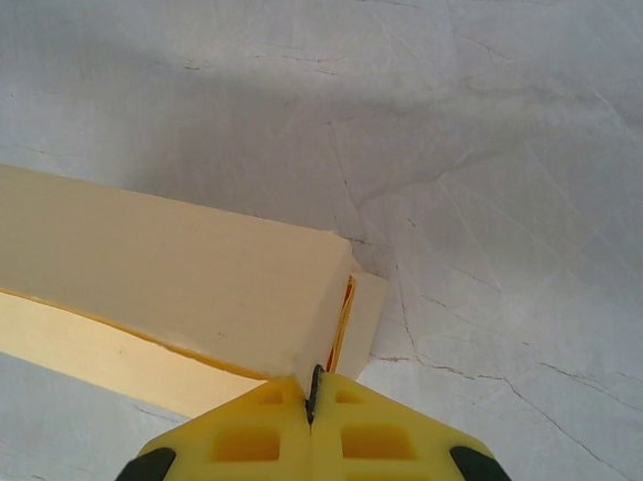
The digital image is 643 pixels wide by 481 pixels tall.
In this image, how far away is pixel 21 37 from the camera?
0.248 m

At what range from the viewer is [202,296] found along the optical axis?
0.098 m

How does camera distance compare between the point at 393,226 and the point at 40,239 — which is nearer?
the point at 40,239

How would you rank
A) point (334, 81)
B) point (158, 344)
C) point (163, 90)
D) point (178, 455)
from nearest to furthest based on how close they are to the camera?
point (178, 455) < point (158, 344) < point (334, 81) < point (163, 90)

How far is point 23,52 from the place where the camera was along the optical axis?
248 millimetres

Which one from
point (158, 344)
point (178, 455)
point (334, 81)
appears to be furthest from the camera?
point (334, 81)

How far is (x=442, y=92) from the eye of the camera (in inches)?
7.69

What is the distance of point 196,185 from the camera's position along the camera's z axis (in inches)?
8.66

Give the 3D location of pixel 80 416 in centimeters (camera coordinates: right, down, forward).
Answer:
(-13.0, 9.5, 23.0)

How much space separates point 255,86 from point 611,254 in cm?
17.4

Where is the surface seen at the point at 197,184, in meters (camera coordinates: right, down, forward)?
(-0.063, -0.029, 0.220)

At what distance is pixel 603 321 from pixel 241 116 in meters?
0.183

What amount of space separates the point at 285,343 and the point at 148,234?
0.049 meters

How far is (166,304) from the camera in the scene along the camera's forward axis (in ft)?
0.318

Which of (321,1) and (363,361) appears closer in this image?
(363,361)

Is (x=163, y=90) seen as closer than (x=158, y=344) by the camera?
No

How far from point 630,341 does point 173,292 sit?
0.176 metres

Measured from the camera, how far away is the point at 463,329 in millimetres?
190

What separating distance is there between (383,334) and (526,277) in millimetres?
65

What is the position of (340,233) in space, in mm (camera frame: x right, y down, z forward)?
(9, -3, 203)

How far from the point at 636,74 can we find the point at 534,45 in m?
0.041

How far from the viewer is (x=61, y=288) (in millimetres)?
100

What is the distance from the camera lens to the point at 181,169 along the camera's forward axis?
222 mm
